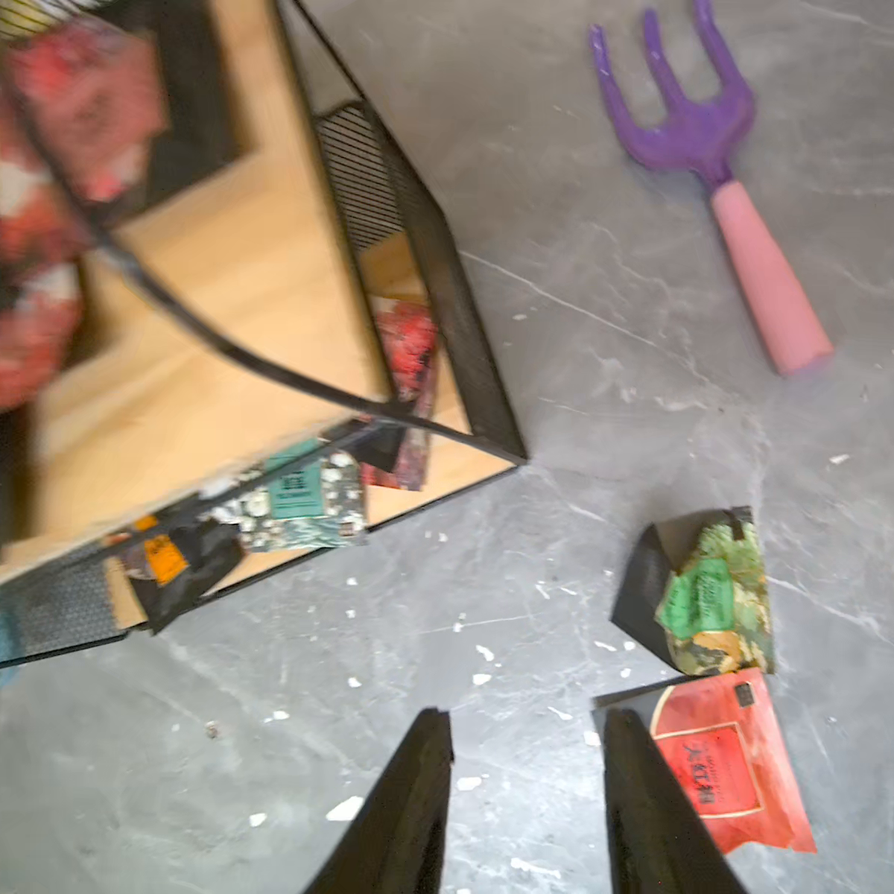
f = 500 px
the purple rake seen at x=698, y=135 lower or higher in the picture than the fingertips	Higher.
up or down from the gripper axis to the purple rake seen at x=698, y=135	Up.
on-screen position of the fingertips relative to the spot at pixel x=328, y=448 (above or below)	Below.
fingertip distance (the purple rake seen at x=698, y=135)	0.303 meters.
